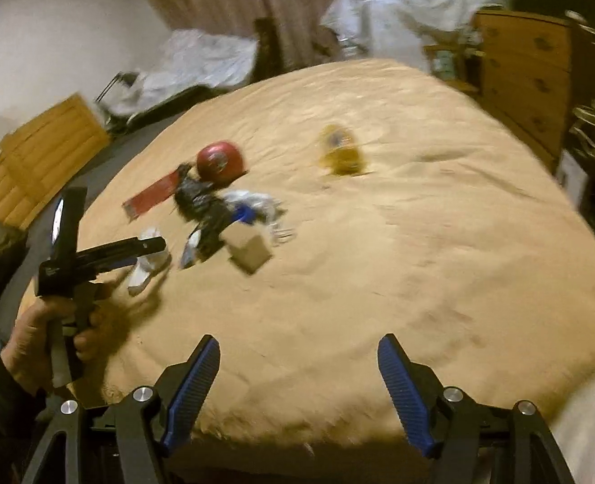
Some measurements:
Prompt: how far behind the point at <449, 120>, depth-wise, is the point at <264, 61>?
Response: About 1442 mm.

Prompt: Please verify whether the lens is less than 300 mm from the point at <143, 188>.
Response: No.

Prompt: Say the depth of the point at <339, 54>.
Response: About 1787 mm.

Prompt: closer to camera: the point at <374, 76> or the point at <380, 395>?
Response: The point at <380, 395>.

Prompt: If I'm looking through this camera, how far away is the point at <219, 327>?
Response: About 232 mm.

Prompt: Calculate the distance from the point at <143, 188> to the point at <380, 395>.
Response: About 643 mm.

